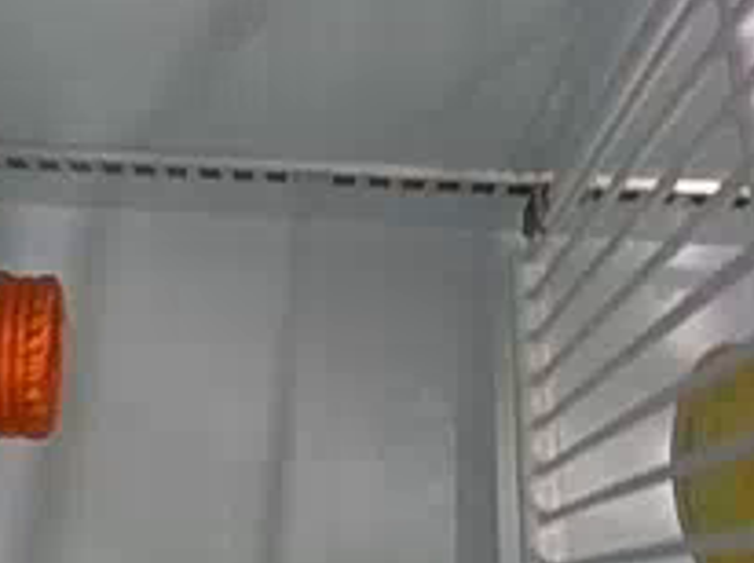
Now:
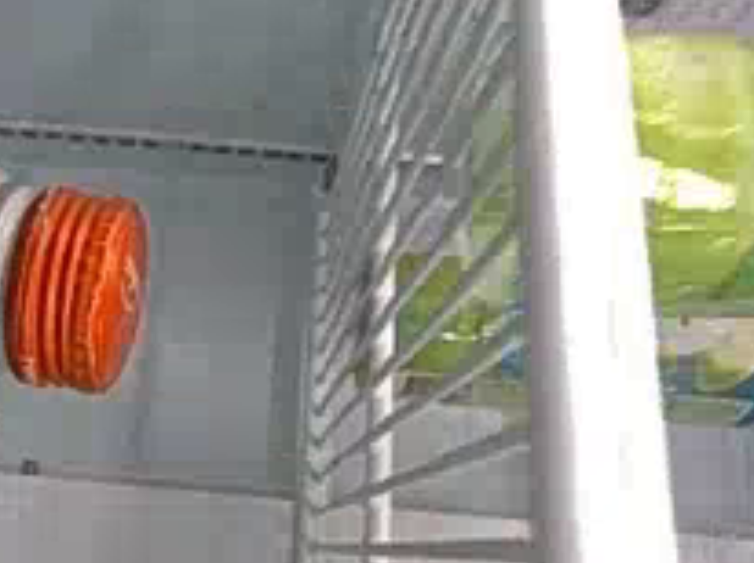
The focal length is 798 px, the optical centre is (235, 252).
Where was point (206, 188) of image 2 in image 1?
[350, 235]
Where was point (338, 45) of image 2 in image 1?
[588, 8]
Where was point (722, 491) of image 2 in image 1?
out of view
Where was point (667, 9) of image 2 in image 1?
out of view
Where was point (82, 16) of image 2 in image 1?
out of view
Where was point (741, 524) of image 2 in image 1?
out of view
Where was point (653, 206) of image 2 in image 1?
out of view
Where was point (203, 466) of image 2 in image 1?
out of view
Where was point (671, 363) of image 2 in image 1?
out of view
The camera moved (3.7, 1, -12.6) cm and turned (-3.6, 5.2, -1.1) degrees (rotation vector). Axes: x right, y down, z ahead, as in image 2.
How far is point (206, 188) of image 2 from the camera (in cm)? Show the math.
Same point in image 1: (350, 235)
Lens distortion: small
Corrected for the turn = (350, 235) rotated by (3.6, -5.2, 1.1) degrees = (278, 187)
Parallax in x = 278 - 206 = 72 px
Pixels from centre = 278 - 235 = 43 px
Depth = (focal length * move right - pixels from centre * move ahead) / parallax = (798 * 3.7 - 43 * (-12.6)) / 72 = (2952.6 - (-541.8)) / 72 = 3494.4 / 72 = 48.5 cm
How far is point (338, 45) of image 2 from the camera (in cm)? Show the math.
Same point in image 1: (588, 8)
Lens distortion: small
Corrected for the turn = (588, 8) rotated by (3.6, -5.2, 1.1) degrees = (516, -32)
Parallax in x = 516 - 338 = 178 px
Pixels from centre = 516 - 235 = 281 px
Depth = (focal length * move right - pixels from centre * move ahead) / parallax = (798 * 3.7 - 281 * (-12.6)) / 178 = (2952.6 - (-3540.6)) / 178 = 6493.2 / 178 = 36.5 cm
